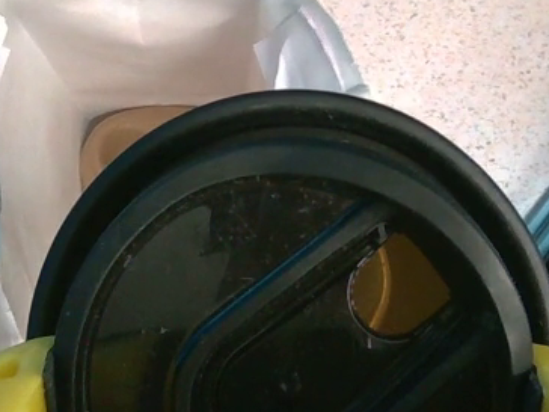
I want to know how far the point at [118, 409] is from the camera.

8.5 centimeters

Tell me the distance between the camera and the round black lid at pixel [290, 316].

8.7 centimeters

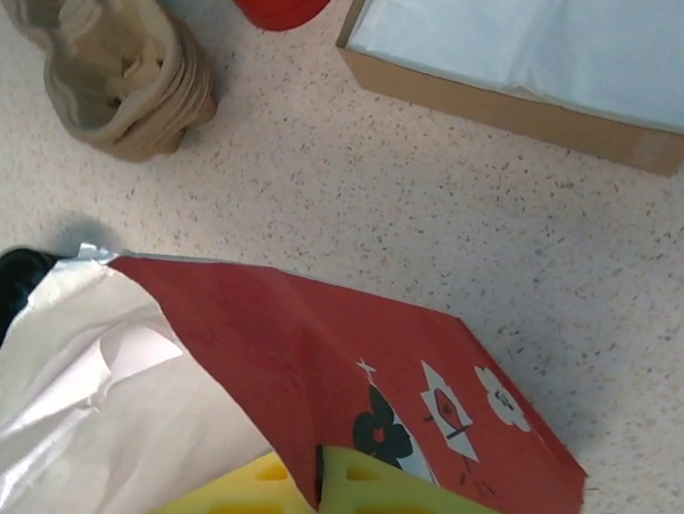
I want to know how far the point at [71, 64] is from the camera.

38.1 centimeters

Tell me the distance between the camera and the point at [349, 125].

38.1 centimeters

